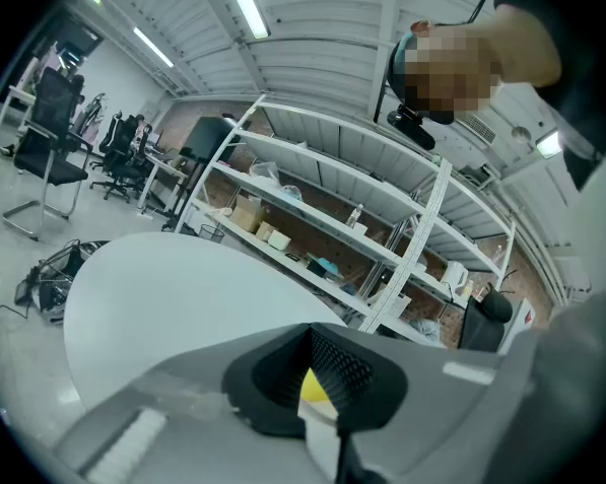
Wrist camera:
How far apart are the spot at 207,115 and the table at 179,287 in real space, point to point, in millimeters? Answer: ~3821mm
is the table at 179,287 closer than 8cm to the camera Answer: No
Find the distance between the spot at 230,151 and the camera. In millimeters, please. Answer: ~1458mm
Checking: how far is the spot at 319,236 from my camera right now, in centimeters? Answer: ~166.0cm
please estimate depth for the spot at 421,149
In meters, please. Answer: ~1.379m
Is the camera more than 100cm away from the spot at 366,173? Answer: Yes
